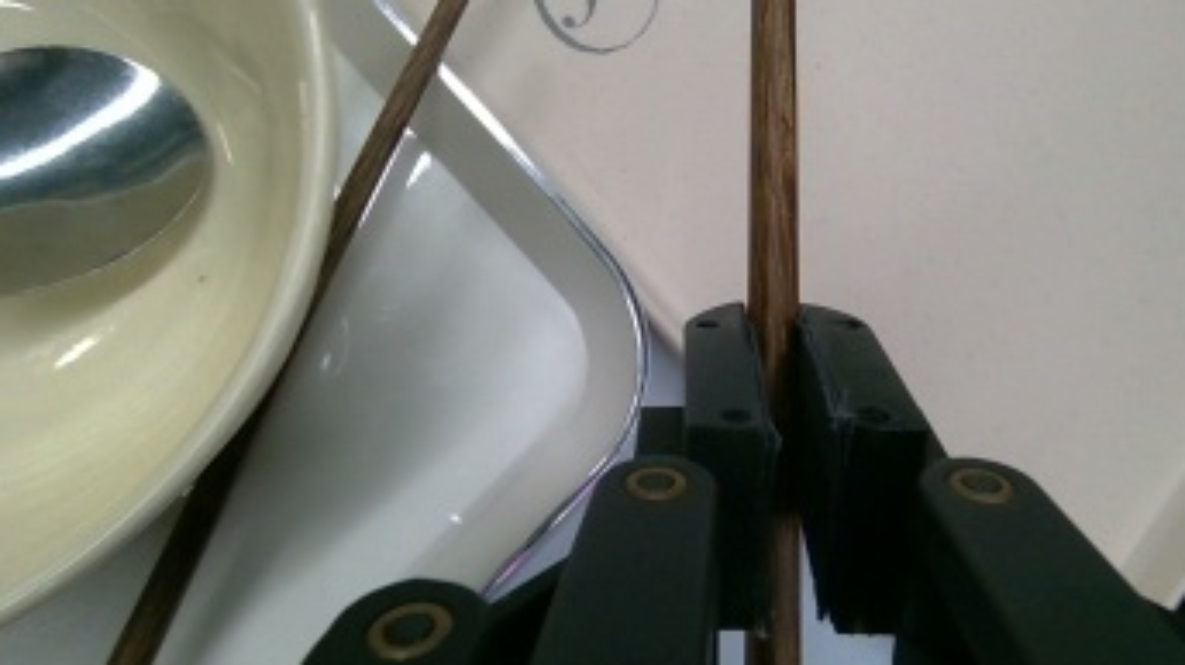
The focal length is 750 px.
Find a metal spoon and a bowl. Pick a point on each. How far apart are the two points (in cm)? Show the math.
Metal spoon: pixel (84, 132), depth ~ 11.2 cm
Bowl: pixel (125, 363), depth ~ 12.3 cm
Offset in the image plane ~ 3.5 cm
Depth offset = 12.3 - 11.2 = 1.1 cm
Straight-line distance = sqrt(offset in the image plane**2 + depth offset**2) = sqrt(3.5**2 + 1.1**2) = 3.7 cm
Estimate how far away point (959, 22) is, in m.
0.199
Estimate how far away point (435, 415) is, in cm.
14.8
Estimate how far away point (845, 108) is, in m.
0.185
